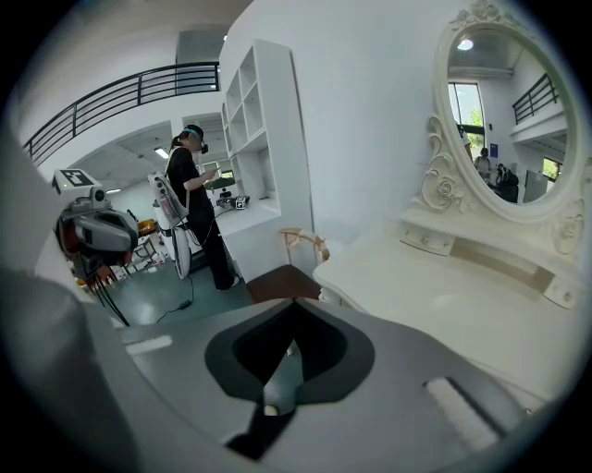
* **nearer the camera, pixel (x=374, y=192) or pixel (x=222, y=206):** pixel (x=374, y=192)
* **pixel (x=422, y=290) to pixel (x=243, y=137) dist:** 63.9 in
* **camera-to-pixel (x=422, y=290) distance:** 10.4 in
